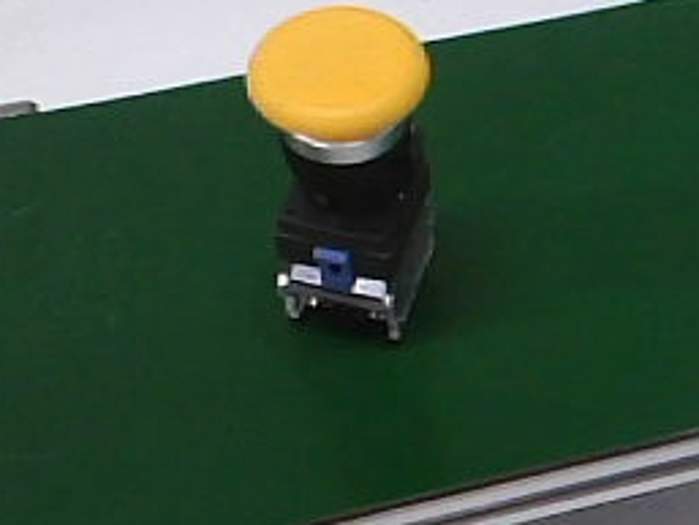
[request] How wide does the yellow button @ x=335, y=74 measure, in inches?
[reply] Roughly 1.5 in.
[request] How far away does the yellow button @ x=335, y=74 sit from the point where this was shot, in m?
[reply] Roughly 0.273 m.
